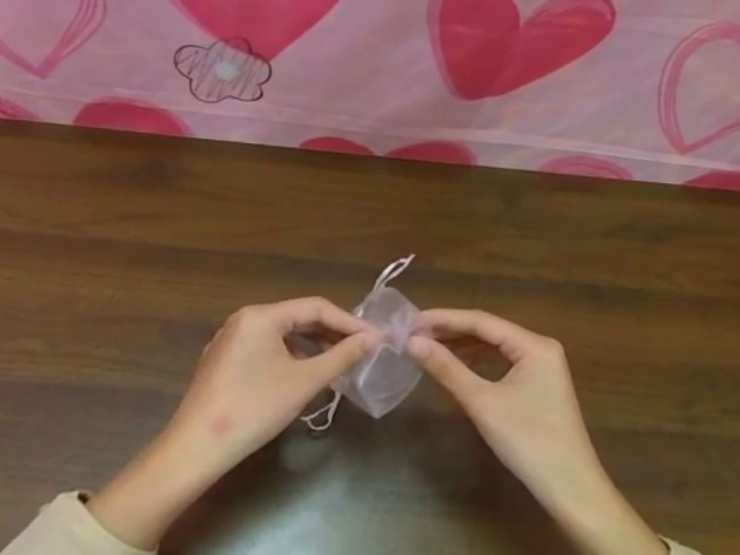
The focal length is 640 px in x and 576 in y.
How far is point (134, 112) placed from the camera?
0.612 m

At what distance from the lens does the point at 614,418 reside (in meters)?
0.509

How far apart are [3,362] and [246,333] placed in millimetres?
231

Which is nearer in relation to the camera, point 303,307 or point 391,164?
point 303,307

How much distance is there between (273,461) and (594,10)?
1.483 feet

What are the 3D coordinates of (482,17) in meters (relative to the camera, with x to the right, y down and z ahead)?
(0.089, -0.228, 0.479)

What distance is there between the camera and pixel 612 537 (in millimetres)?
338

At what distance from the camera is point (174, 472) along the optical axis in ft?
1.074

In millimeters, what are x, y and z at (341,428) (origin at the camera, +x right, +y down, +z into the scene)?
(-21, 119, 483)

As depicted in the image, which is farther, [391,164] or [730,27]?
[391,164]

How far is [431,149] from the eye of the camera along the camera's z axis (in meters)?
0.644

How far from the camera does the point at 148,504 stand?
32.2cm

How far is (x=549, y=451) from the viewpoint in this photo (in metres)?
0.343

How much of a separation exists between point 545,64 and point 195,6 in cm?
30.3

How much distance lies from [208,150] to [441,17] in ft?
0.934

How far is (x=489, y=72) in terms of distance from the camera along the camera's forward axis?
53.4cm

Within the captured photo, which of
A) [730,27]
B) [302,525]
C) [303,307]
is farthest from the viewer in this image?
[730,27]

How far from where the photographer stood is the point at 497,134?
62.1 cm

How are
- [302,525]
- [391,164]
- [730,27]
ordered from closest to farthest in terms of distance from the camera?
[302,525] < [730,27] < [391,164]

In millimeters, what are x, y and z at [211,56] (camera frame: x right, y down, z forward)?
(-141, -218, 543)

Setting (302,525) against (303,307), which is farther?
(302,525)

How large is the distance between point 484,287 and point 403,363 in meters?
0.198

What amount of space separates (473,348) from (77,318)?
0.306 meters
